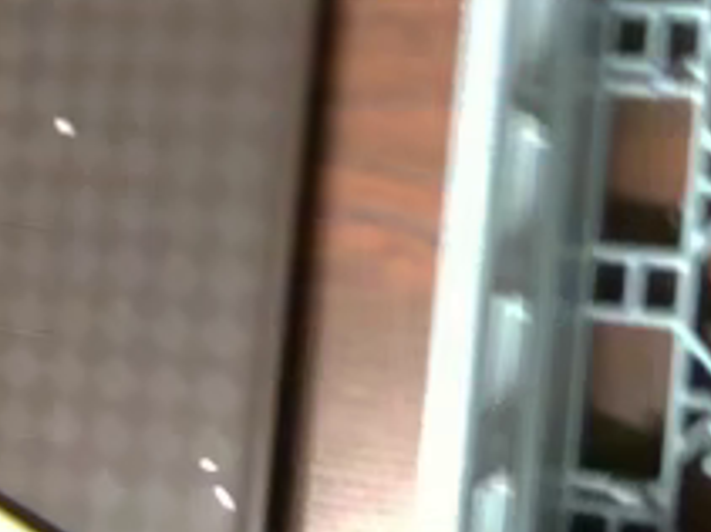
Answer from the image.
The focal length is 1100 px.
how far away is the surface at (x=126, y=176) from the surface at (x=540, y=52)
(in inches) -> 6.6 in
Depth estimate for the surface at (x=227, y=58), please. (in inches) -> 13.5 in
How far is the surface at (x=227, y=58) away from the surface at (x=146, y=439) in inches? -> 4.8 in
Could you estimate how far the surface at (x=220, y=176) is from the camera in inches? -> 13.6 in
